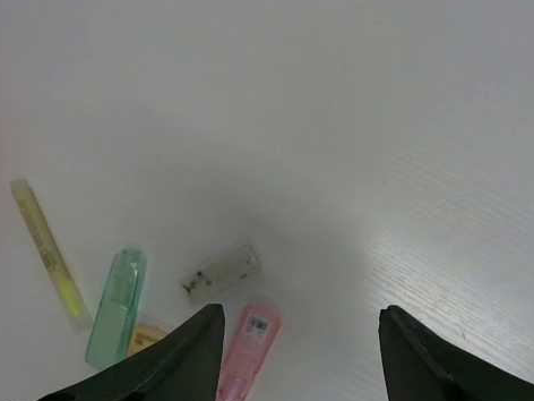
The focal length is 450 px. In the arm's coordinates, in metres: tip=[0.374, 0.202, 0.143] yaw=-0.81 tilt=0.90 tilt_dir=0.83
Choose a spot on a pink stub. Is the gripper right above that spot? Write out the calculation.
Pink stub: at (246, 344)
Where the gripper would land: (322, 292)
Offset right in the picture ~ -0.051 m
Offset up in the picture ~ -0.034 m
Picture right, in the arm's axes = (cos(yaw), sin(yaw)) = (cos(-0.81), sin(-0.81)) = (0.689, -0.724)
Picture up, in the arm's axes = (-sin(yaw), cos(yaw)) = (0.724, 0.689)
Move = offset right * picture right + offset up * picture up = -0.051 * (0.689, -0.724) + (-0.034) * (0.724, 0.689) = (-0.060, 0.013) m
Goal = tip + move = (0.374, 0.202) + (-0.060, 0.013) = (0.314, 0.215) m
Distance to move = sqrt((-0.060)**2 + 0.013**2) = 0.061 m
Lined up (within 0.02 m)? 0.061 >= 0.02, so no
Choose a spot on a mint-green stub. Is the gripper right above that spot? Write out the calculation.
Mint-green stub: at (115, 306)
Where the gripper would land: (322, 292)
Offset right in the picture ~ -0.143 m
Offset up in the picture ~ -0.009 m
Picture right, in the arm's axes = (cos(yaw), sin(yaw)) = (cos(-0.81), sin(-0.81)) = (0.689, -0.724)
Picture up, in the arm's axes = (-sin(yaw), cos(yaw)) = (0.724, 0.689)
Move = offset right * picture right + offset up * picture up = -0.143 * (0.689, -0.724) + (-0.009) * (0.724, 0.689) = (-0.105, 0.097) m
Goal = tip + move = (0.374, 0.202) + (-0.105, 0.097) = (0.269, 0.299) m
Distance to move = sqrt((-0.105)**2 + 0.097**2) = 0.143 m
Lined up (within 0.02 m)? 0.143 >= 0.02, so no
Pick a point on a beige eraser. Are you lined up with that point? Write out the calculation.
Beige eraser: at (223, 270)
Where the gripper would land: (322, 292)
Offset right in the picture ~ -0.066 m
Offset up in the picture ~ 0.016 m
Picture right, in the arm's axes = (cos(yaw), sin(yaw)) = (cos(-0.81), sin(-0.81)) = (0.689, -0.724)
Picture up, in the arm's axes = (-sin(yaw), cos(yaw)) = (0.724, 0.689)
Move = offset right * picture right + offset up * picture up = -0.066 * (0.689, -0.724) + 0.016 * (0.724, 0.689) = (-0.034, 0.059) m
Goal = tip + move = (0.374, 0.202) + (-0.034, 0.059) = (0.340, 0.261) m
Distance to move = sqrt((-0.034)**2 + 0.059**2) = 0.068 m
Lined up (within 0.02 m)? 0.068 >= 0.02, so no
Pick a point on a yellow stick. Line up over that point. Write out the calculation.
Yellow stick: at (46, 250)
Where the gripper would land: (322, 292)
Offset right in the picture ~ -0.198 m
Offset up in the picture ~ 0.030 m
Picture right, in the arm's axes = (cos(yaw), sin(yaw)) = (cos(-0.81), sin(-0.81)) = (0.689, -0.724)
Picture up, in the arm's axes = (-sin(yaw), cos(yaw)) = (0.724, 0.689)
Move = offset right * picture right + offset up * picture up = -0.198 * (0.689, -0.724) + 0.030 * (0.724, 0.689) = (-0.115, 0.164) m
Goal = tip + move = (0.374, 0.202) + (-0.115, 0.164) = (0.259, 0.366) m
Distance to move = sqrt((-0.115)**2 + 0.164**2) = 0.200 m
Already lined up (within 0.02 m)? 0.200 >= 0.02, so no
